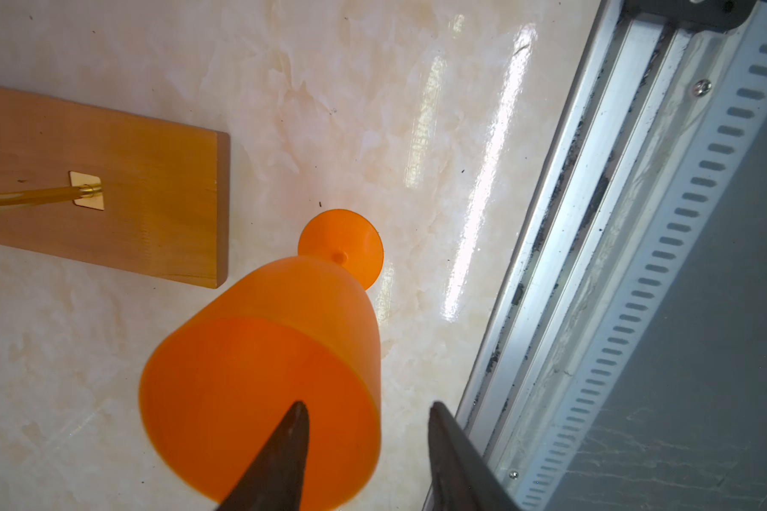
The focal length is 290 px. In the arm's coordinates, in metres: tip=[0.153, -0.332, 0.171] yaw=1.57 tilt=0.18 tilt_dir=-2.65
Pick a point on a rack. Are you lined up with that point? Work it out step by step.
Rack: at (145, 212)
Where the gripper would land: (363, 421)
Offset right in the picture ≈ -0.187 m
Offset up in the picture ≈ 0.039 m
Picture right, in the arm's axes = (cos(yaw), sin(yaw)) = (cos(1.57), sin(1.57)) = (0.001, 1.000)
Picture up, in the arm's axes = (-sin(yaw), cos(yaw)) = (-1.000, 0.001)
Move = offset right × picture right + offset up × picture up = -0.187 × (0.001, 1.000) + 0.039 × (-1.000, 0.001) = (-0.039, -0.187) m
Goal = tip + move = (0.153, -0.332) + (-0.039, -0.187) = (0.114, -0.519) m
Distance to move = √((-0.039)² + (-0.187)²) = 0.191 m
Lined up (within 0.02 m)? 0.191 ≥ 0.02, so no
